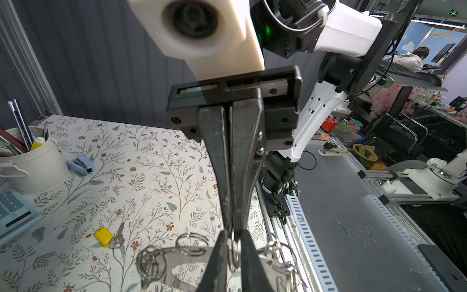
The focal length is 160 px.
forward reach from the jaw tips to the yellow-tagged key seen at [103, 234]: 0.18m
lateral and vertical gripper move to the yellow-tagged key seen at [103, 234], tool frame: left 0.28m and down 0.23m
